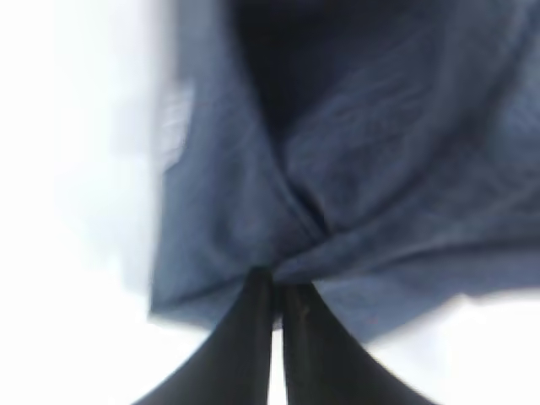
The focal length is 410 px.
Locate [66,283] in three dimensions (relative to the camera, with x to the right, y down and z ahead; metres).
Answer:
(-0.095, 0.044, 0.195)

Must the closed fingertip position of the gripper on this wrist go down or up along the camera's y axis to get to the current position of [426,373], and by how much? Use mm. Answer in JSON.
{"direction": "down", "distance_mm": 66}

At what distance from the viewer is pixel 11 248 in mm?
193

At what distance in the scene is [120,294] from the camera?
200 mm

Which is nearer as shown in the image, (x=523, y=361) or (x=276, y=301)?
(x=276, y=301)

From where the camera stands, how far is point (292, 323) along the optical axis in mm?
88

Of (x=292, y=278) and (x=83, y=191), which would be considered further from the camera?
(x=83, y=191)

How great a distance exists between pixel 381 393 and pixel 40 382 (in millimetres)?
168

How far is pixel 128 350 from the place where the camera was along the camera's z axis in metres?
0.19

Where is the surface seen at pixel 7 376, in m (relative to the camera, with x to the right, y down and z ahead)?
(-0.109, 0.078, 0.173)

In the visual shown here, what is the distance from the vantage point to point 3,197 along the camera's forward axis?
19.8 centimetres

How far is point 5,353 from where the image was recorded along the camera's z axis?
17.6 centimetres

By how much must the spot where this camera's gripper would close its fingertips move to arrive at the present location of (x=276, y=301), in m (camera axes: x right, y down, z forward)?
(-0.001, -0.008, -0.019)

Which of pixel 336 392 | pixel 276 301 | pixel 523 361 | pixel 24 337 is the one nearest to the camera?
pixel 336 392

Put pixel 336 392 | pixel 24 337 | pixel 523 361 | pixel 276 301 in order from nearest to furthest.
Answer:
1. pixel 336 392
2. pixel 276 301
3. pixel 24 337
4. pixel 523 361

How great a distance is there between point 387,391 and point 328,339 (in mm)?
18

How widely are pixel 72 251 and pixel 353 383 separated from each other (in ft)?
0.57

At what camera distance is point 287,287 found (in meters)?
0.10

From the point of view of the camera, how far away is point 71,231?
20.4 centimetres

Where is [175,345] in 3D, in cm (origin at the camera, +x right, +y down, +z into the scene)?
(-4.5, 7.5, 19.9)

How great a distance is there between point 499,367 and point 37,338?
0.25 m

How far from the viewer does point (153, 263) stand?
8.22 inches

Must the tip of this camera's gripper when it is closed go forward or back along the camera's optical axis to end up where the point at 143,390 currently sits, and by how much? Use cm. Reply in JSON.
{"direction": "forward", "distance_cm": 6.8}

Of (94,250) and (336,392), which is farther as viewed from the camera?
(94,250)

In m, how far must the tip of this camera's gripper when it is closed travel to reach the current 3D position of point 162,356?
0.10

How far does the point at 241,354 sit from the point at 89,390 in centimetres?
14.0

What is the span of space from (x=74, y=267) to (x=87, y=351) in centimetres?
3.9
